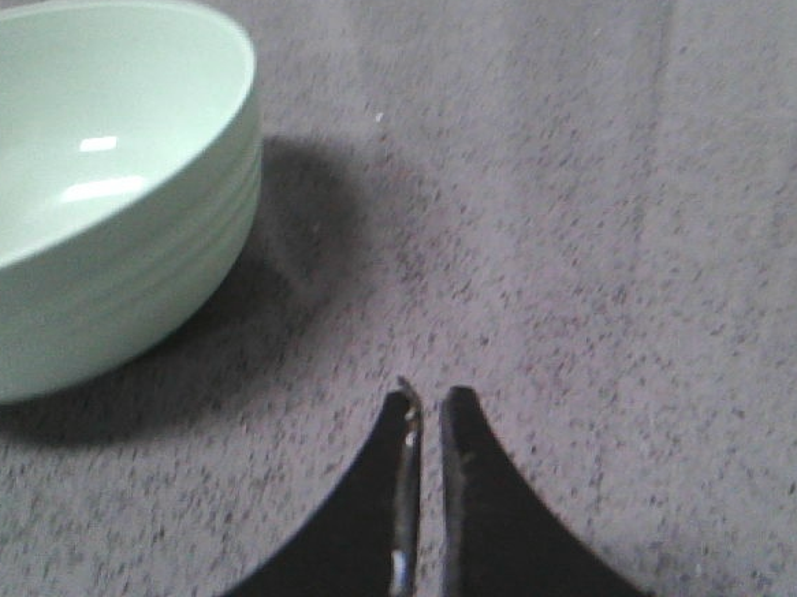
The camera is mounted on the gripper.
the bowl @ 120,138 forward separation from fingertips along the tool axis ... 0.233 meters.
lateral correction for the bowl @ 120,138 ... Left.
